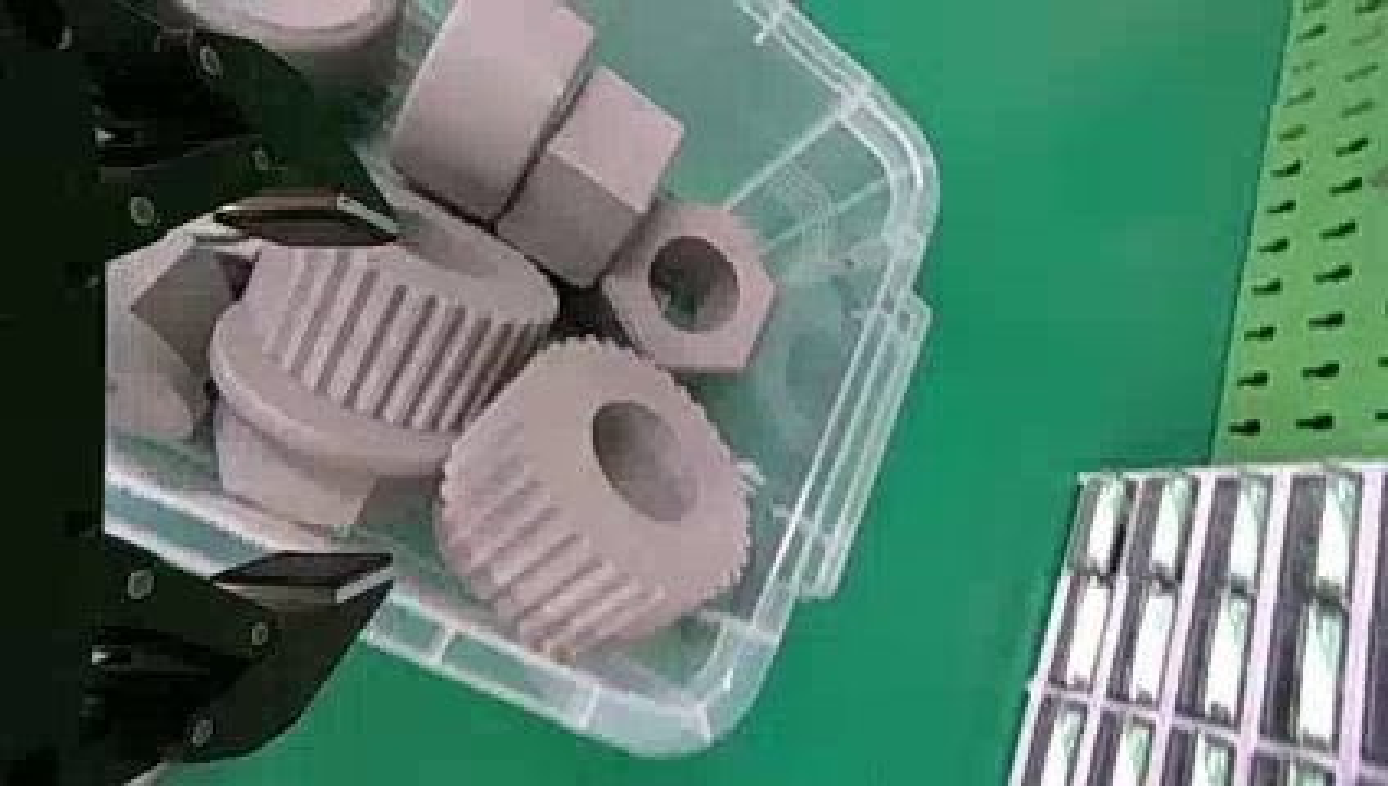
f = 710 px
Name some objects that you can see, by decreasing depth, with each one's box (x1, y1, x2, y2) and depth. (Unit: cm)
1. green pegboard: [1214, 0, 1388, 462], 59.7 cm
2. gray hex nut: [602, 200, 776, 373], 39.8 cm
3. clear plastic bin: [108, 0, 940, 757], 34.6 cm
4. gray hex nut: [498, 69, 684, 288], 28.9 cm
5. gray hex nut: [390, 0, 593, 223], 26.7 cm
6. gray hex nut: [105, 229, 232, 442], 23.8 cm
7. gray plastic gear: [246, 190, 557, 432], 23.7 cm
8. gray hex nut: [210, 305, 455, 534], 23.5 cm
9. gray plastic gear: [435, 341, 750, 658], 22.6 cm

